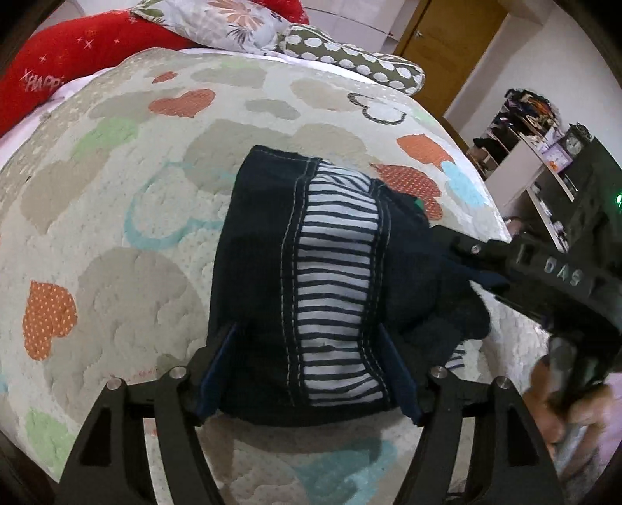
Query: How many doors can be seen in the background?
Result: There is one door.
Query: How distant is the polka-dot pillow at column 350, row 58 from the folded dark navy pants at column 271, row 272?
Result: 0.648 m.
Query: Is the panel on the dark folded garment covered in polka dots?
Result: No, it has stripes.
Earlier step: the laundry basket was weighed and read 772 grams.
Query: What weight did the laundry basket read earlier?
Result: 772 grams
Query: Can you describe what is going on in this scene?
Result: A dark folded garment with a striped panel lies on a bed with a heart-patterned cover, between the black jaws of a gripper. A hand is visible on the right holding a device, with pillows at the far end of the bed. Behind the bed are a wooden door and a cluttered shelf.
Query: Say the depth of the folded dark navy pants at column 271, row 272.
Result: 0.104 m.
